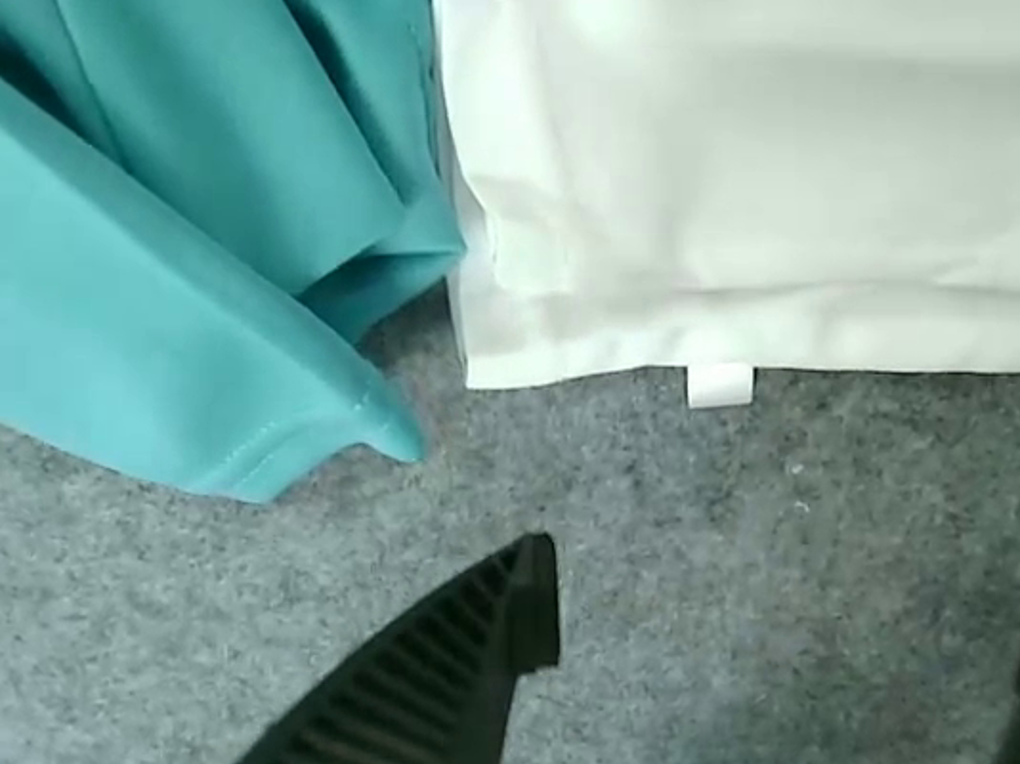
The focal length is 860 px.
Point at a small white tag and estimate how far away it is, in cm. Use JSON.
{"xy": [721, 388], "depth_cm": 18.3}
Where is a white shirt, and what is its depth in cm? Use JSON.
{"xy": [822, 153], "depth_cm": 15.9}
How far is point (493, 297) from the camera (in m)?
0.160
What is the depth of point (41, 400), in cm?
14.7
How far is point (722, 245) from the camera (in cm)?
16.3
